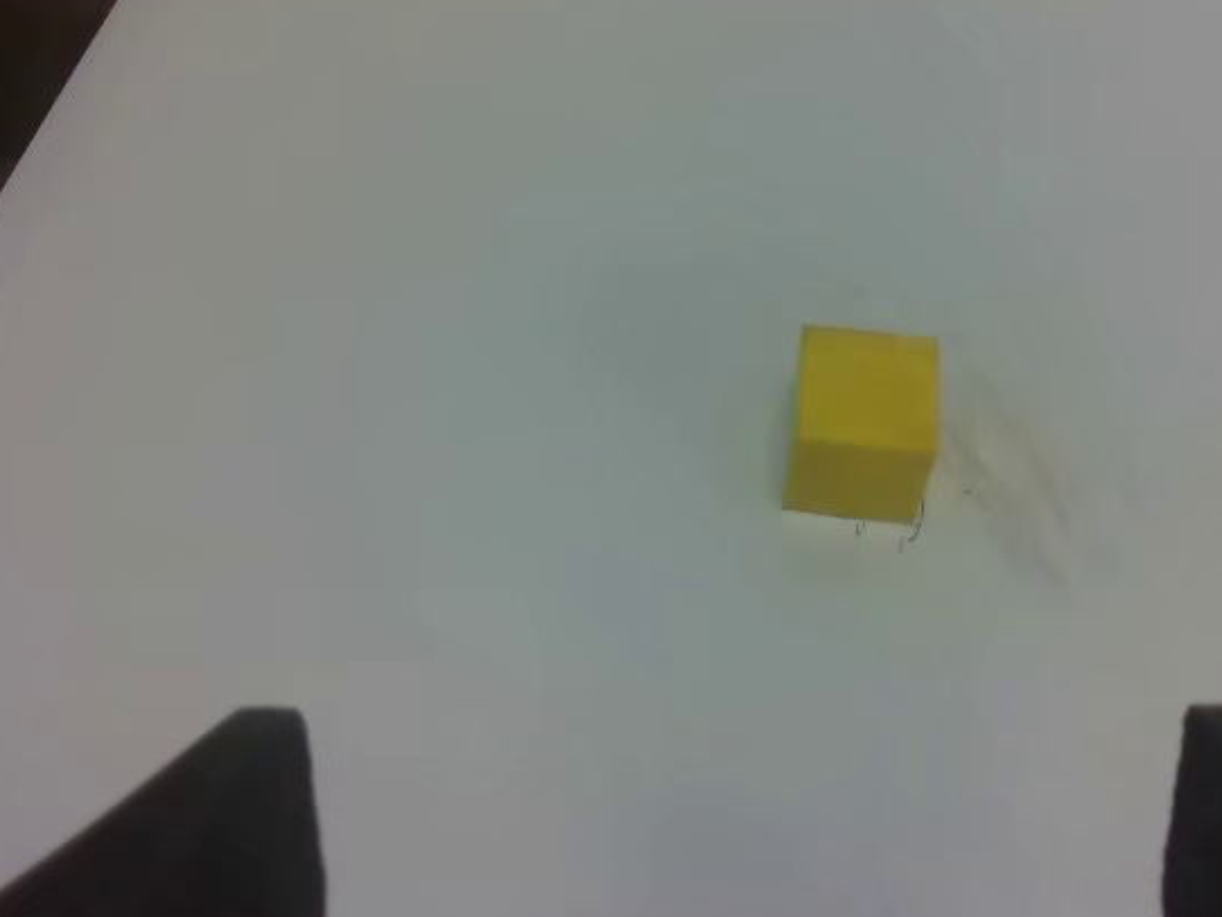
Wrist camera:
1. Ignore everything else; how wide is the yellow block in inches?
1.5 in
